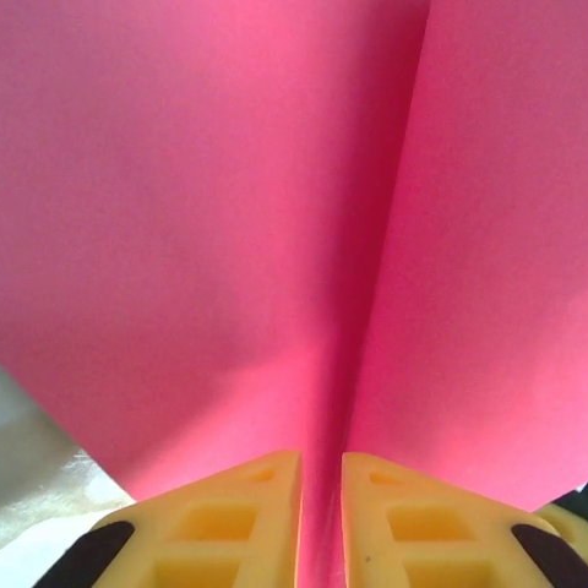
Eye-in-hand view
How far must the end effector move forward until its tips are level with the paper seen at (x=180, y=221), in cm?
Around 0.7 centimeters.
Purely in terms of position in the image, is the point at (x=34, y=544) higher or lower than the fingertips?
Lower.
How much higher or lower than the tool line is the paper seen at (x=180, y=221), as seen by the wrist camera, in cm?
Up by 4.9 centimeters.
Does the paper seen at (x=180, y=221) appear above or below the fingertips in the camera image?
Above.
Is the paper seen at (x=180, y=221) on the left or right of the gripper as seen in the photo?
Left.
